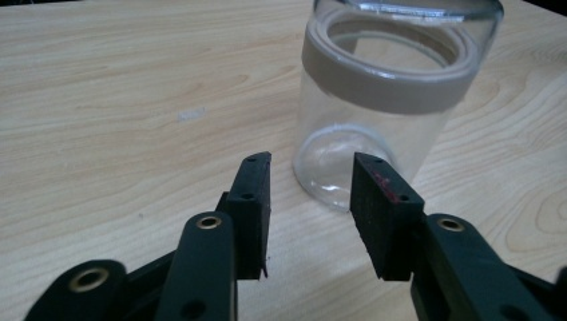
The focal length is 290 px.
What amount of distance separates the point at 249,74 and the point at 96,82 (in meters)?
0.132

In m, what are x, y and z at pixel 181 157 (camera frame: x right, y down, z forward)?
(-0.070, -0.003, 0.198)

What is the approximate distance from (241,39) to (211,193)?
20.8 centimetres

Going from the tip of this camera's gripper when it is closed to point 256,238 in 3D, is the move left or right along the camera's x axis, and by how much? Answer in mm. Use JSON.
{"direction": "left", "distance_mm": 17}

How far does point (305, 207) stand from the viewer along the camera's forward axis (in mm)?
177

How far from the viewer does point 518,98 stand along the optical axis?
0.276 meters

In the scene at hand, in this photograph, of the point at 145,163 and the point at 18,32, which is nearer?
the point at 145,163

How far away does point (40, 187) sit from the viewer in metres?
0.175

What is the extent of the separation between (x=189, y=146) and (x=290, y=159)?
0.073m

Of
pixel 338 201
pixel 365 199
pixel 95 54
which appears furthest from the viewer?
pixel 95 54

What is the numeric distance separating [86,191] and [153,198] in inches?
1.62

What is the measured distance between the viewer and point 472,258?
0.187 ft

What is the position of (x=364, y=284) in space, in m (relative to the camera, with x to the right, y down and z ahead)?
(0.041, 0.063, 0.147)

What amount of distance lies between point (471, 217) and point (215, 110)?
0.195 meters

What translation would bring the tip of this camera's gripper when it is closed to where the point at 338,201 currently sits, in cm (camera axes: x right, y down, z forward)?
(2.4, 1.7, 6.2)

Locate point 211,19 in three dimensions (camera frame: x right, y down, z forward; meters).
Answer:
(-0.087, -0.171, 0.349)

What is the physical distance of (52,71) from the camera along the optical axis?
256 mm

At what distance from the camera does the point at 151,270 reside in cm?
6.3

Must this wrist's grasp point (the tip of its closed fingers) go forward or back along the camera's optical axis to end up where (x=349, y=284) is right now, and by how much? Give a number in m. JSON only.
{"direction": "forward", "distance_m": 0.033}

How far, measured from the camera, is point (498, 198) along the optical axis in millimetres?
190

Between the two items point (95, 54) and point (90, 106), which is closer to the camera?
point (90, 106)

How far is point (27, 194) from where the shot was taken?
6.72 inches

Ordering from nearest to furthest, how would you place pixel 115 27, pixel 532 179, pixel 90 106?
1. pixel 532 179
2. pixel 90 106
3. pixel 115 27

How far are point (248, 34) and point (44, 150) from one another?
0.228 metres

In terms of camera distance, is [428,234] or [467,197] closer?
[428,234]

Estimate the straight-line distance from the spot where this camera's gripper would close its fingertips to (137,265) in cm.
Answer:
10.1

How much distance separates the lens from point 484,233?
172 mm
